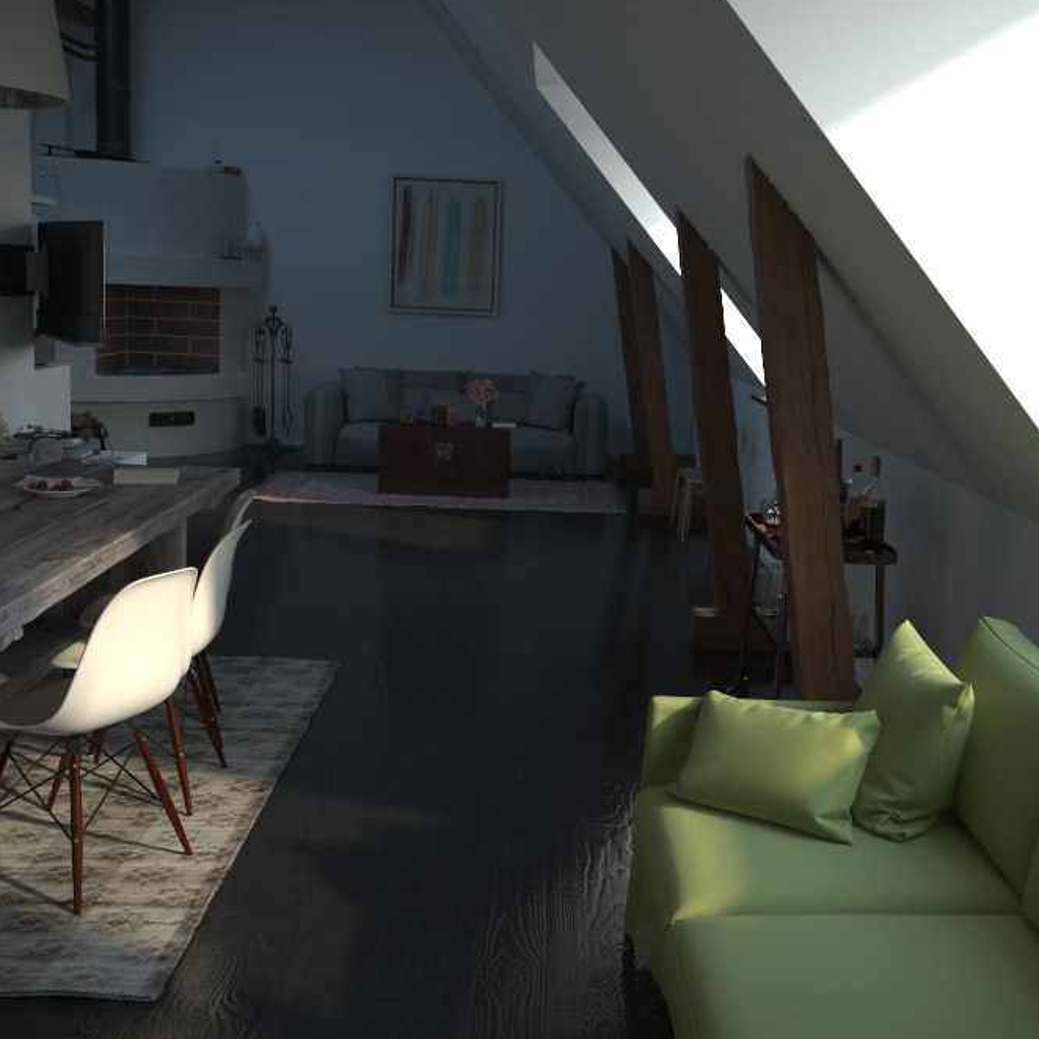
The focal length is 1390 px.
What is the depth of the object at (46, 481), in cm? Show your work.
Edge pixels: (14, 484), (88, 487)
Real size ~ 24.3 cm
Size in the image = sqrt((88 - 14)**2 + (487 - 484)**2) = 74 px
Distance from the camera = focal length * real size / size in the image = 1390 * 24.3 / 74 = 456.4 cm
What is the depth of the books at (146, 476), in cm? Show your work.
Edge pixels: (112, 475), (179, 475)
Real size ~ 23.0 cm
Size in the image = 179 - 112 = 67 px
Distance from the camera = focal length * real size / size in the image = 1390 * 23.0 / 67 = 477.2 cm
